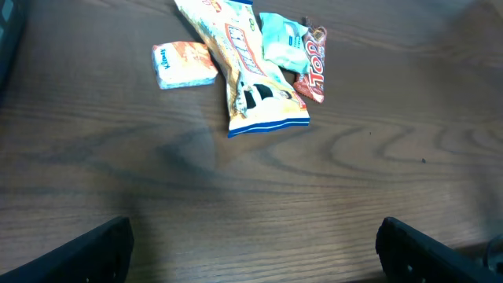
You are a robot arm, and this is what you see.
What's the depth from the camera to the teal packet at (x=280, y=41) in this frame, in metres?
Around 0.345 m.

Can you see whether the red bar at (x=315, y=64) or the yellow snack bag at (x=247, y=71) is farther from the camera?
The red bar is further away.

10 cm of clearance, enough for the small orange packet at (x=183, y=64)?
yes

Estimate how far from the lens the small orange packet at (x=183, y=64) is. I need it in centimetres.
Somewhere near 29.4 cm.

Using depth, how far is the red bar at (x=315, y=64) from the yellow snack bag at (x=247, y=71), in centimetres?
Around 13.3 cm, point to point.

